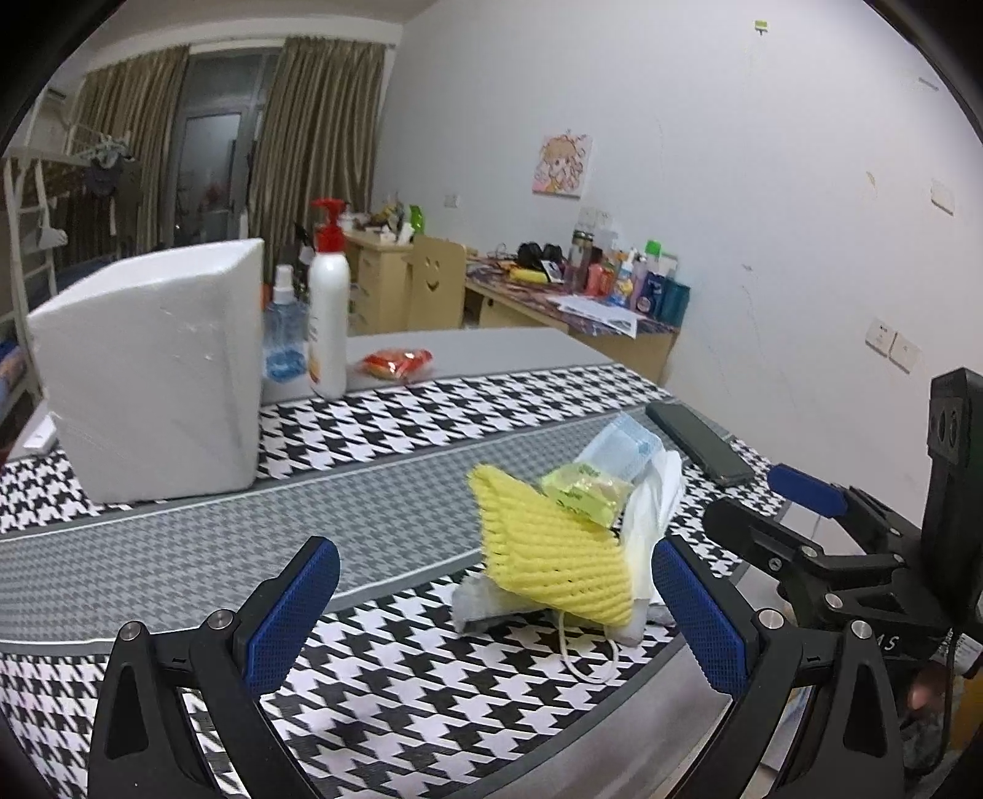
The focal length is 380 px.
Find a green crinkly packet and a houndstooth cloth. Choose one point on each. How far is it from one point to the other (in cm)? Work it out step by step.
Green crinkly packet: pixel (585, 491), depth ≈ 19.7 cm
Houndstooth cloth: pixel (392, 662), depth ≈ 16.1 cm
Gap in the image plane ≈ 13.2 cm
Depth gap = 19.7 - 16.1 = 3.6 cm
Distance = √(gap in the image plane² + depth gap²) = √(13.2² + 3.6²) = 13.7 cm
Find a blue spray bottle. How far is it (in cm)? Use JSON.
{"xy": [282, 335], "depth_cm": 35.7}
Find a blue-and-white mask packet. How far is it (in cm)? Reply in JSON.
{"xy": [620, 445], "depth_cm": 25.7}
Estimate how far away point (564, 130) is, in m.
1.262
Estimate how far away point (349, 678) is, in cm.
14.7
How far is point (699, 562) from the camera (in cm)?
8.8
